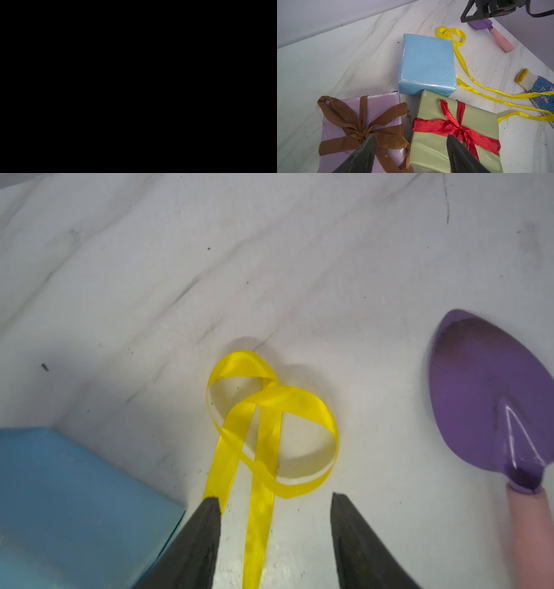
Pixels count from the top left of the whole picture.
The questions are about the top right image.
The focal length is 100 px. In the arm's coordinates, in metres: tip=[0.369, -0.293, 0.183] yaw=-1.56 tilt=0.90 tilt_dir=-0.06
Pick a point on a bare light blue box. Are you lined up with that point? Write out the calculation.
Bare light blue box: pixel (426, 64)
Going straight down, the gripper lands at: (408, 135)
Gap right in the picture ≈ 0.038 m
Gap up in the picture ≈ 0.141 m
Picture right, in the arm's axes = (cos(yaw), sin(yaw)) = (cos(-1.56), sin(-1.56)) = (0.011, -1.000)
Picture up, in the arm's axes = (-sin(yaw), cos(yaw)) = (1.000, 0.011)
Move = gap right · picture right + gap up · picture up = 0.038 · (0.011, -1.000) + 0.141 · (1.000, 0.011) = (0.141, -0.036) m
Target = tip + move = (0.369, -0.293) + (0.141, -0.036) = (0.510, -0.329) m
Distance to move = √(0.141² + (-0.036)²) = 0.146 m
Lined up (within 0.02 m)? 0.146 ≥ 0.02, so no
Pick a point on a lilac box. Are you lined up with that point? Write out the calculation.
Lilac box: pixel (380, 104)
Going straight down, the gripper lands at: (408, 135)
Gap right in the picture ≈ -0.056 m
Gap up in the picture ≈ 0.051 m
Picture right, in the arm's axes = (cos(yaw), sin(yaw)) = (cos(-1.56), sin(-1.56)) = (0.011, -1.000)
Picture up, in the arm's axes = (-sin(yaw), cos(yaw)) = (1.000, 0.011)
Move = gap right · picture right + gap up · picture up = -0.056 · (0.011, -1.000) + 0.051 · (1.000, 0.011) = (0.050, 0.057) m
Target = tip + move = (0.369, -0.293) + (0.050, 0.057) = (0.419, -0.236) m
Distance to move = √(0.050² + 0.057²) = 0.076 m
Lined up (within 0.02 m)? 0.076 ≥ 0.02, so no
